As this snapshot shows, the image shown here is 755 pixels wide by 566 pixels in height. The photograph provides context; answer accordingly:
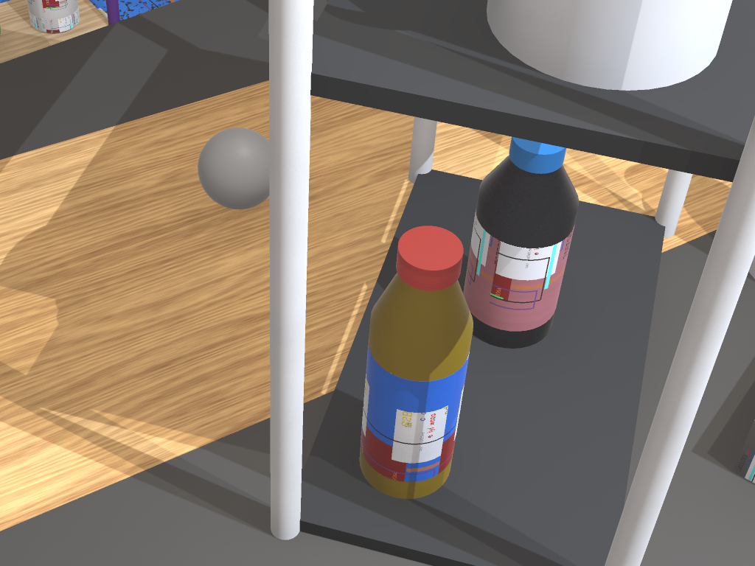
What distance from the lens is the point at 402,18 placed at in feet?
1.58

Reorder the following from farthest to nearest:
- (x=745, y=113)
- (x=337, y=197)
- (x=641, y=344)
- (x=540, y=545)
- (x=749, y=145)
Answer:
(x=337, y=197) → (x=641, y=344) → (x=540, y=545) → (x=745, y=113) → (x=749, y=145)

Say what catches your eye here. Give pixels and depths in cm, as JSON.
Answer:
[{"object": "bottle", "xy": [416, 368], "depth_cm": 58.9}]

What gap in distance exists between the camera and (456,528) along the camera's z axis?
65.0 cm

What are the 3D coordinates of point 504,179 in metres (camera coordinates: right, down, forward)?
(0.069, -0.056, 0.679)

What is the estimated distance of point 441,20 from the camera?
483mm

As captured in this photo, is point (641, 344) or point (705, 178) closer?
point (641, 344)

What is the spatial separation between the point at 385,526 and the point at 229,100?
1.291 ft

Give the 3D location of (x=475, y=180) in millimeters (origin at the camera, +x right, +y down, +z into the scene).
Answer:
(67, -70, 854)

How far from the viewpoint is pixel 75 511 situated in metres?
0.66

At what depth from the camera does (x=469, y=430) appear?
697mm

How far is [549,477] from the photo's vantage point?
26.64 inches

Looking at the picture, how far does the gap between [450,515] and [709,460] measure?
0.522 feet

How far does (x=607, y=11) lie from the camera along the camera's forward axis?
0.43 m

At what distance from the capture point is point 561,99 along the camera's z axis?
0.45m

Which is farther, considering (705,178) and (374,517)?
(705,178)

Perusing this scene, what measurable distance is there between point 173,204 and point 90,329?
0.12 m

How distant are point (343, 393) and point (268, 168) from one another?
0.570 ft
